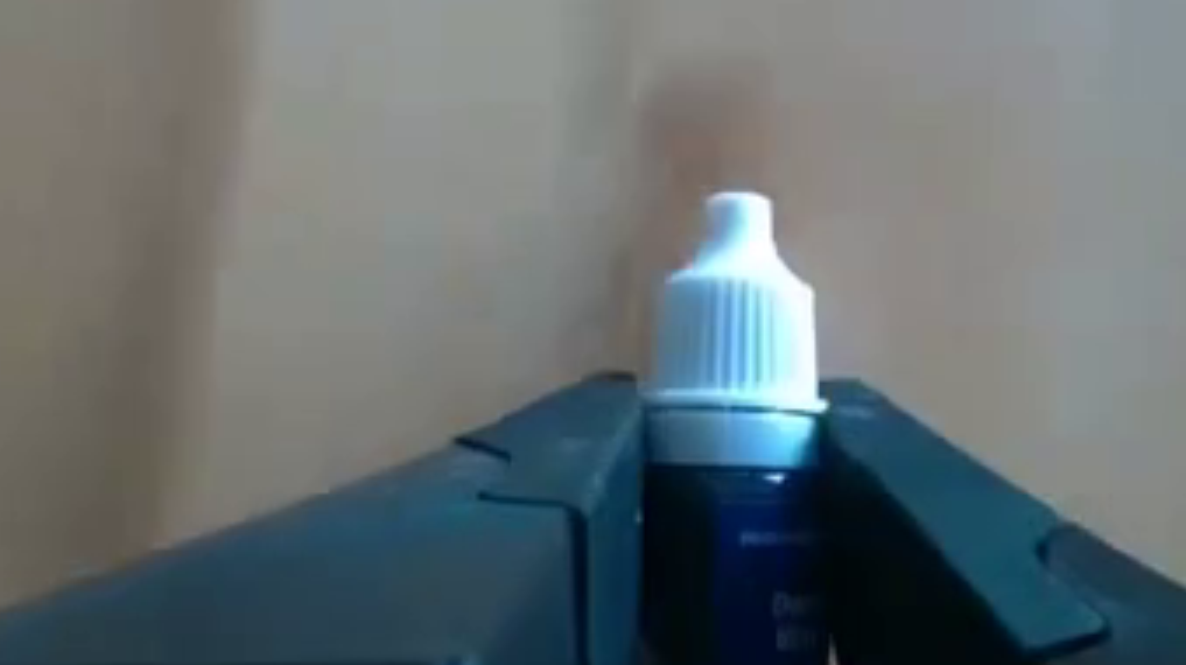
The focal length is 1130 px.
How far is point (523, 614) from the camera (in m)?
0.060
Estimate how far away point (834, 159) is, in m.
0.115
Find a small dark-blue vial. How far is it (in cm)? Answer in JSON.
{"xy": [736, 596], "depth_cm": 8.9}
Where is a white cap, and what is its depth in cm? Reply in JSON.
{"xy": [736, 313], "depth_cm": 9.4}
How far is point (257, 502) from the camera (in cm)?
11.0
